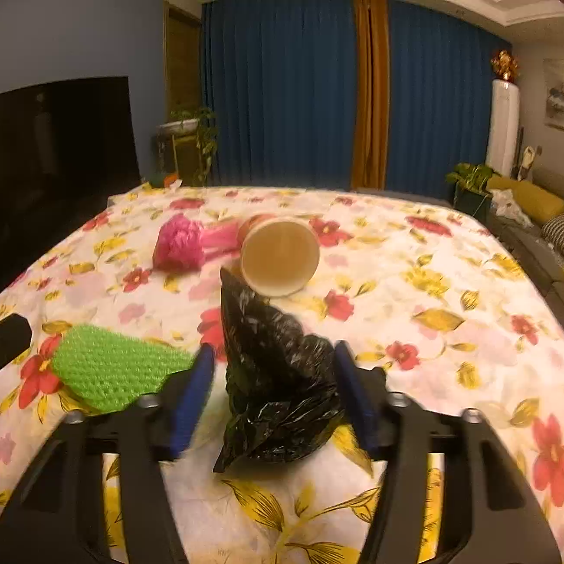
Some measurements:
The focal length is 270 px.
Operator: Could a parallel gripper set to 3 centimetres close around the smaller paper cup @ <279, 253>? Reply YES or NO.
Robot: NO
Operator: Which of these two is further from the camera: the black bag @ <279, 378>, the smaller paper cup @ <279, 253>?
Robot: the smaller paper cup
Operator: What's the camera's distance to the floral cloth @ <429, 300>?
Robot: 23.1 centimetres
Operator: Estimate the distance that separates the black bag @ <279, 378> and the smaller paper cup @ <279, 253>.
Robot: 13.5 centimetres
